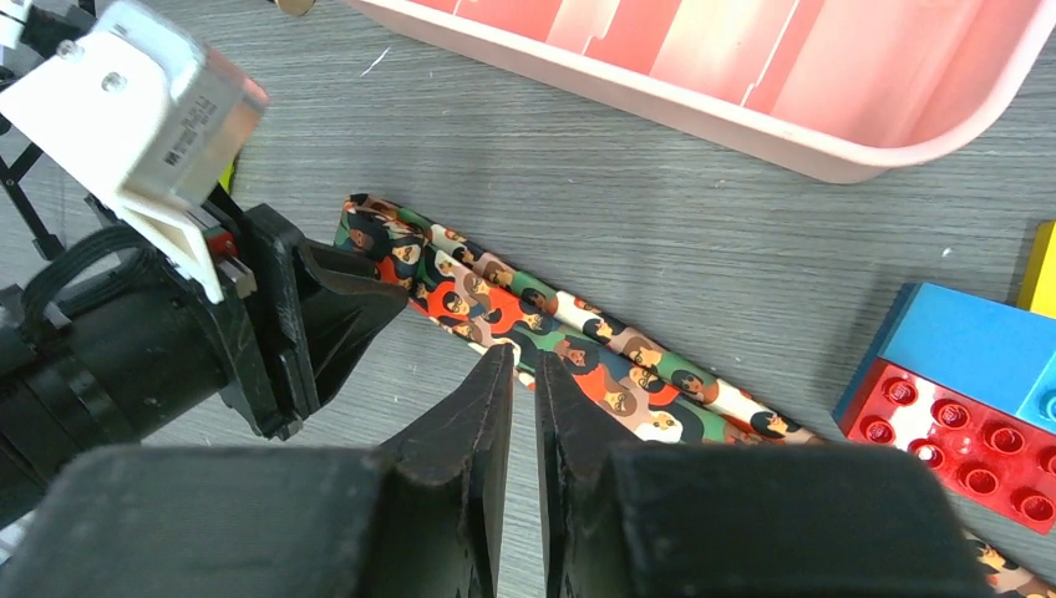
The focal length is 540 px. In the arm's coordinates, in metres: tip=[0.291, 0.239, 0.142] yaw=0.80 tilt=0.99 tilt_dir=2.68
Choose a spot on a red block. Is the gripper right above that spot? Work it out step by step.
Red block: at (988, 454)
Going straight down, the gripper lands at: (627, 345)
Error right in the picture ≈ 0.132 m
Error up in the picture ≈ -0.032 m
Picture right, in the arm's axes = (cos(yaw), sin(yaw)) = (cos(0.80), sin(0.80)) = (0.697, 0.717)
Picture up, in the arm's axes = (-sin(yaw), cos(yaw)) = (-0.717, 0.697)
Move = error right × picture right + error up × picture up = 0.132 × (0.697, 0.717) + (-0.032) × (-0.717, 0.697) = (0.115, 0.072) m
Target = tip + move = (0.291, 0.239) + (0.115, 0.072) = (0.406, 0.311) m
Length of the move = √(0.115² + 0.072²) = 0.136 m
Lined up (within 0.02 m)? 0.136 ≥ 0.02, so no
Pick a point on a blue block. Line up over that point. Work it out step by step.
Blue block: at (973, 343)
Going straight down, the gripper lands at: (627, 345)
Error right in the picture ≈ 0.126 m
Error up in the picture ≈ 0.005 m
Picture right, in the arm's axes = (cos(yaw), sin(yaw)) = (cos(0.80), sin(0.80)) = (0.697, 0.717)
Picture up, in the arm's axes = (-sin(yaw), cos(yaw)) = (-0.717, 0.697)
Move = error right × picture right + error up × picture up = 0.126 × (0.697, 0.717) + 0.005 × (-0.717, 0.697) = (0.084, 0.094) m
Target = tip + move = (0.291, 0.239) + (0.084, 0.094) = (0.375, 0.333) m
Length of the move = √(0.084² + 0.094²) = 0.126 m
Lined up before the move (within 0.02 m)? 0.126 ≥ 0.02, so no
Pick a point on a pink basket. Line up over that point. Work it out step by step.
Pink basket: at (844, 87)
Going straight down, the gripper lands at: (627, 345)
Error right in the picture ≈ 0.094 m
Error up in the picture ≈ 0.112 m
Picture right, in the arm's axes = (cos(yaw), sin(yaw)) = (cos(0.80), sin(0.80)) = (0.697, 0.717)
Picture up, in the arm's axes = (-sin(yaw), cos(yaw)) = (-0.717, 0.697)
Move = error right × picture right + error up × picture up = 0.094 × (0.697, 0.717) + 0.112 × (-0.717, 0.697) = (-0.015, 0.145) m
Target = tip + move = (0.291, 0.239) + (-0.015, 0.145) = (0.276, 0.384) m
Length of the move = √((-0.015)² + 0.145²) = 0.146 m
Lined up before the move (within 0.02 m)? 0.146 ≥ 0.02, so no
